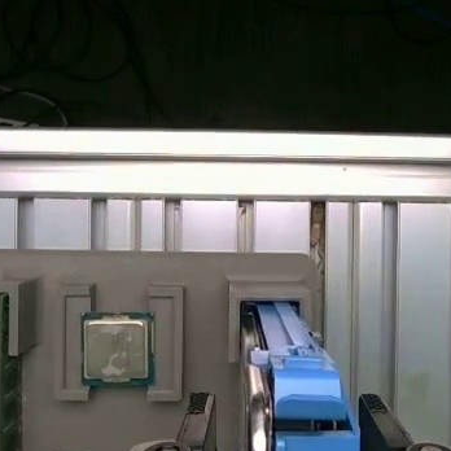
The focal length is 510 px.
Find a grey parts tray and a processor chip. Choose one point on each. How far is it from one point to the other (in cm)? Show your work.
Grey parts tray: pixel (192, 292), depth ~ 27.0 cm
Processor chip: pixel (117, 340), depth ~ 25.7 cm
Offset in the image plane ~ 4.3 cm
Depth offset = 27.0 - 25.7 = 1.3 cm
Straight-line distance = sqrt(offset in the image plane**2 + depth offset**2) = sqrt(4.3**2 + 1.3**2) = 4.5 cm
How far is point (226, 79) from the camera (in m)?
1.113
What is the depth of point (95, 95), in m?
1.104
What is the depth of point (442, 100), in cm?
113.7
